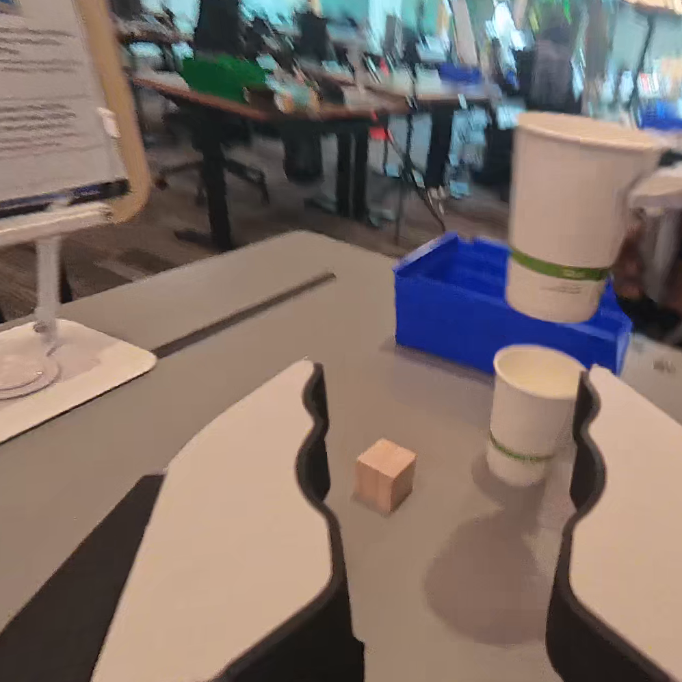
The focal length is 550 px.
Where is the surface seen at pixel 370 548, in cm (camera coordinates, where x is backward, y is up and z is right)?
(-42.4, -16.6, 2.9)

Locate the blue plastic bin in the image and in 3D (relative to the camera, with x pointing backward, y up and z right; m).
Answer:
[440, 315], at (-0.670, 0.029, 0.132)

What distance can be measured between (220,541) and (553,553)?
416 millimetres

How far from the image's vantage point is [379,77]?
365.0cm

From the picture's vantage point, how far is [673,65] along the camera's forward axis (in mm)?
3871

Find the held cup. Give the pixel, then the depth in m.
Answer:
[572,215], 0.309 m

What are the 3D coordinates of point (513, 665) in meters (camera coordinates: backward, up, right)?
(-0.331, -0.219, 0.118)

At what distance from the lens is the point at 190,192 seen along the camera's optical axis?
390.2 centimetres

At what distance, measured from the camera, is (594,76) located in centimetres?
218.6

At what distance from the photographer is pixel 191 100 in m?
2.696

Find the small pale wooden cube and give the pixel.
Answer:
[385, 475]

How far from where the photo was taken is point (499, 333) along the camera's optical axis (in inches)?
24.95

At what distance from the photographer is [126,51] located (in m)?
4.752

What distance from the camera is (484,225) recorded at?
3937mm
